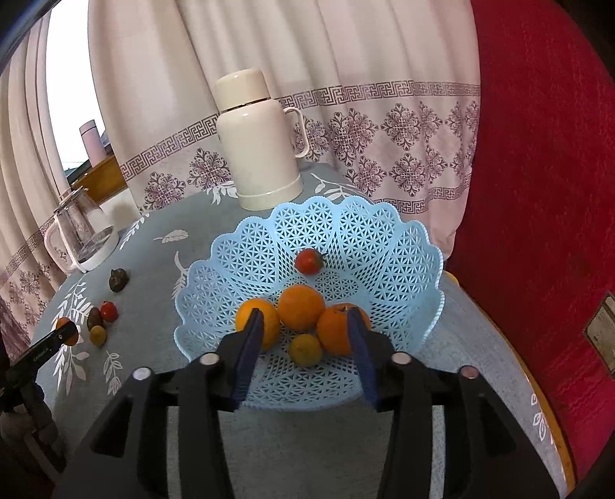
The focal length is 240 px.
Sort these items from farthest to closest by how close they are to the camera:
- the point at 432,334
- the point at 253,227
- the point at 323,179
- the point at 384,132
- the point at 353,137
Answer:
the point at 384,132, the point at 353,137, the point at 323,179, the point at 253,227, the point at 432,334

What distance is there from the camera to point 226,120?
32.5cm

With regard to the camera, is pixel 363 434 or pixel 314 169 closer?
pixel 363 434

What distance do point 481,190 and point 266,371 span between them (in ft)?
3.36

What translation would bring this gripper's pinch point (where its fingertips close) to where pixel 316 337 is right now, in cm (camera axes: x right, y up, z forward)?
(0.7, -2.7, 4.0)

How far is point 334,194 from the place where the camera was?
14.56 inches

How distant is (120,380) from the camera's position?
170 millimetres

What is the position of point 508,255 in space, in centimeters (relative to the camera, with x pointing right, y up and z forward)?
(78.6, -1.0, 66.3)

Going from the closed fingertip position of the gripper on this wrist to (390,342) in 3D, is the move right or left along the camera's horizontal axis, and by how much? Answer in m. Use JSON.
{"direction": "right", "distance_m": 0.033}

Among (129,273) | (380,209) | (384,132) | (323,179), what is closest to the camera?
(380,209)

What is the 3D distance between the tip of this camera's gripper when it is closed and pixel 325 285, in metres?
0.10

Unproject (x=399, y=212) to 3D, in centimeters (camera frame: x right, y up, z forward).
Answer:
(33.3, 14.3, 77.9)

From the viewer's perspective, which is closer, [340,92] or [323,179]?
[323,179]

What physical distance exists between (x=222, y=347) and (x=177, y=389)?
26mm

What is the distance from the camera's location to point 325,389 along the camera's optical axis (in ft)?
0.41

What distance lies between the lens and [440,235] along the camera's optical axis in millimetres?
889

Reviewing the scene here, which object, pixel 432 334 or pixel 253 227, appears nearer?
pixel 432 334

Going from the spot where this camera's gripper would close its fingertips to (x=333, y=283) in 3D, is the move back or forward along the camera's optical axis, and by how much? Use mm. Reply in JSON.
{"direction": "forward", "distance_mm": 99}

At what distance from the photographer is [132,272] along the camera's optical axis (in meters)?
0.34

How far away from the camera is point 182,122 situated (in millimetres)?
492

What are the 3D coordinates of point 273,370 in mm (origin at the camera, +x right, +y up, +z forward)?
(-24, -88, 160)

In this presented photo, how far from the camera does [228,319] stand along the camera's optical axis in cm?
20.1

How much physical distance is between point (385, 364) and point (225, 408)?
0.06 metres

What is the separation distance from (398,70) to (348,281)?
25.76 inches

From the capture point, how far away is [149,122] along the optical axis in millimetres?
462

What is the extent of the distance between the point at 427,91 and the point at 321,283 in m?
0.75

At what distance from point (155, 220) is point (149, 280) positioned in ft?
0.85
